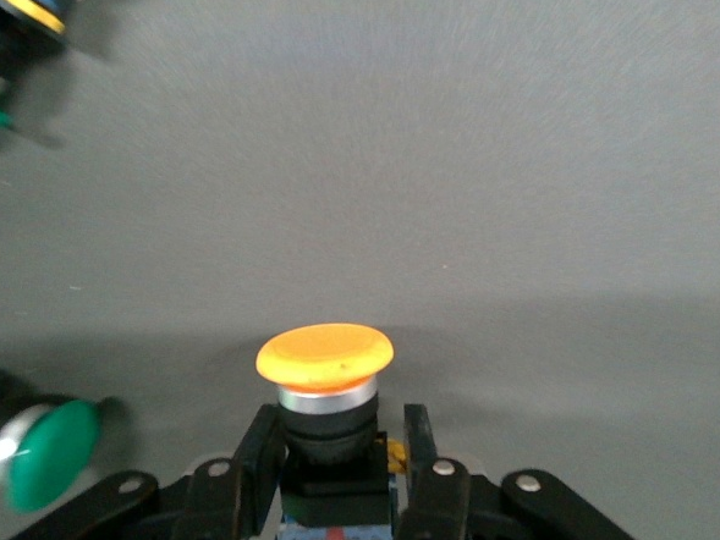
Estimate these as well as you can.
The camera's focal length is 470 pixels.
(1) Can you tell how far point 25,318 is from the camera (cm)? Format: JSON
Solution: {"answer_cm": 18.4}
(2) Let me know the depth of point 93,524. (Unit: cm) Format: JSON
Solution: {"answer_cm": 9.6}
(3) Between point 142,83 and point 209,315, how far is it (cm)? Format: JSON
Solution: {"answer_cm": 8.8}
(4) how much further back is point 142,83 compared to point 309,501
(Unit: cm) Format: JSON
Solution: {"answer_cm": 4.0}
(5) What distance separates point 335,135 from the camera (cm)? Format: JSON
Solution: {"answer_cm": 17.1}
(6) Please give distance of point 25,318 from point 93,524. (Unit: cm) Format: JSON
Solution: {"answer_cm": 12.2}
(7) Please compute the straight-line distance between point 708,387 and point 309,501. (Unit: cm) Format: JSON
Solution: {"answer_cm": 16.4}
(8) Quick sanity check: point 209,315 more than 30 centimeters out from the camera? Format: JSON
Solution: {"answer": false}
